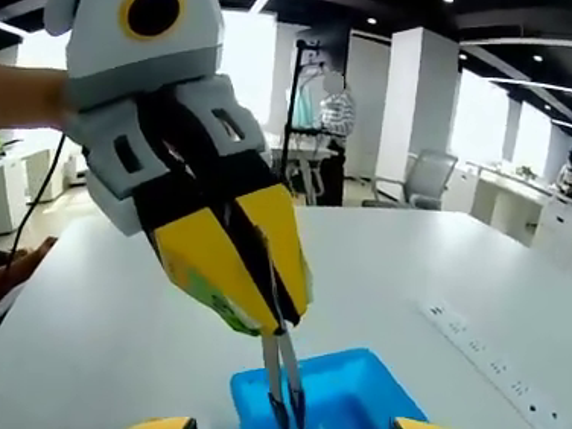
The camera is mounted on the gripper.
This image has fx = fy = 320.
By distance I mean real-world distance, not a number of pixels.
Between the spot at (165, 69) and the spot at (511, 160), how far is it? About 6.23 m apart.
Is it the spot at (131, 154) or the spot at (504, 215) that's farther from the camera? The spot at (504, 215) is more distant.
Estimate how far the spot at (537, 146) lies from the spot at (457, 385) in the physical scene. Approximately 6.54 m.
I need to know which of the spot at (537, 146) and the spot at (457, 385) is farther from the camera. The spot at (537, 146), it's more distant.
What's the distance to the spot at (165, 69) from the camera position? The camera is 0.14 m from the spot at (165, 69).
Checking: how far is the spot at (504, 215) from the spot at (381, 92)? Best guess: 2.59 m.
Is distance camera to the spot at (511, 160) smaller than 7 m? Yes
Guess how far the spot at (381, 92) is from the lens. It's about 4.41 m away.
